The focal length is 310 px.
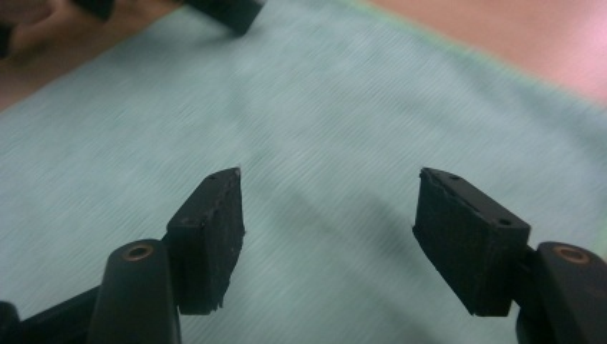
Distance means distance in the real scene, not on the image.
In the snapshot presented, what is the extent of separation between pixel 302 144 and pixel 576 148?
12.7 cm

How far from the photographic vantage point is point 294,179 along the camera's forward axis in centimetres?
13.9

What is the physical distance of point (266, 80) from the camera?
0.559 feet

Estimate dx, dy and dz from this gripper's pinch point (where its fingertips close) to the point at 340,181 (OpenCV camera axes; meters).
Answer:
(0.008, -0.002, 0.026)

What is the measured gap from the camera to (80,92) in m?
0.17

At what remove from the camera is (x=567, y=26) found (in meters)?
0.19

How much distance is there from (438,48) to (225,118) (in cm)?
12.8

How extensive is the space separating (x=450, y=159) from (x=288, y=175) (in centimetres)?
7.4

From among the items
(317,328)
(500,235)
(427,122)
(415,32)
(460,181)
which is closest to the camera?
(500,235)

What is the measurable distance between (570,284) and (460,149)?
0.10m

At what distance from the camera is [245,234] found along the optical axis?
128 mm

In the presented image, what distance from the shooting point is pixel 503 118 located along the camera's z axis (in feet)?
0.50

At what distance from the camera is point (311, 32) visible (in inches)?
7.48

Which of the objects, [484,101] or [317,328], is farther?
[484,101]

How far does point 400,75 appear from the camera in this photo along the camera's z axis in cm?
17.0

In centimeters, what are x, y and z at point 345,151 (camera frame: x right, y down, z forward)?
(2.0, -1.0, 14.6)

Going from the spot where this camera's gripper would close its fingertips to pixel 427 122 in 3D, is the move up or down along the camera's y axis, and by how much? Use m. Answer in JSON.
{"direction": "up", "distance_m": 0.031}

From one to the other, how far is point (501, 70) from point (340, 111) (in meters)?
0.09

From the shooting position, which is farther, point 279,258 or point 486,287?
point 279,258

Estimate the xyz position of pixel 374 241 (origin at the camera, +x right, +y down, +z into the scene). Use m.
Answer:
(0.029, 0.028, 0.125)

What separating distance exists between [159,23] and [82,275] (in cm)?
15.7

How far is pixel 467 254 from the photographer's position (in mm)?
74

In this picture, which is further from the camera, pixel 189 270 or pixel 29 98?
pixel 29 98

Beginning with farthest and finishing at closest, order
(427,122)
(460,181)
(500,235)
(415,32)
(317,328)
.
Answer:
(415,32)
(427,122)
(317,328)
(460,181)
(500,235)

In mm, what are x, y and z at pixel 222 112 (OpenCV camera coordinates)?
(-41, -30, 160)

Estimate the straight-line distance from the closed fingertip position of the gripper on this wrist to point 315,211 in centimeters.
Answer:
2.2

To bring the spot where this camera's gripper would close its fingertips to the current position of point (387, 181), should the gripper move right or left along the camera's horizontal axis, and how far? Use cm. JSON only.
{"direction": "right", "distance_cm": 2.8}
